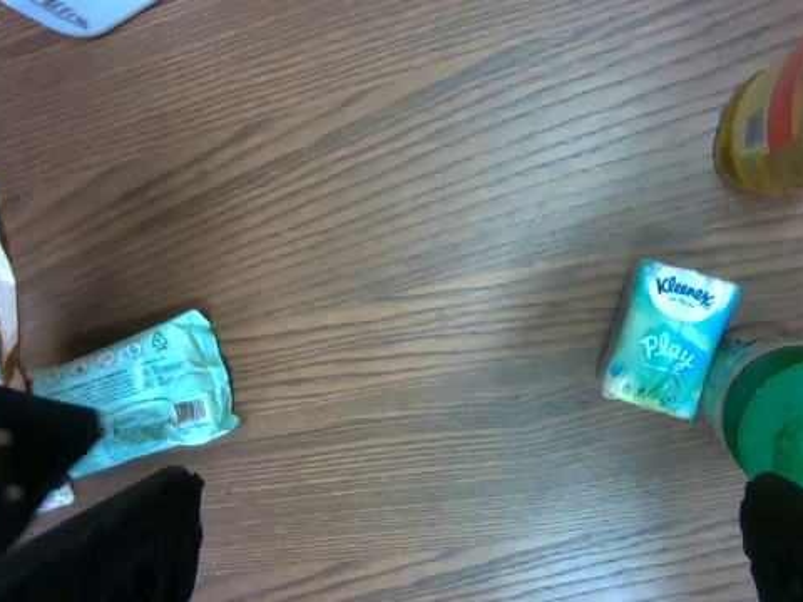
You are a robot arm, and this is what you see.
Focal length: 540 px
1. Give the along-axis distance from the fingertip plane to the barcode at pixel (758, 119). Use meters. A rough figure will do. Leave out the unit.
0.16
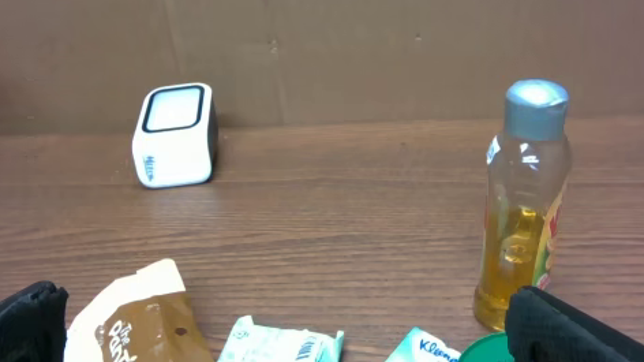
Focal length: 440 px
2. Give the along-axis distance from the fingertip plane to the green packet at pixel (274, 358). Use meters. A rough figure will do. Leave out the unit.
0.12
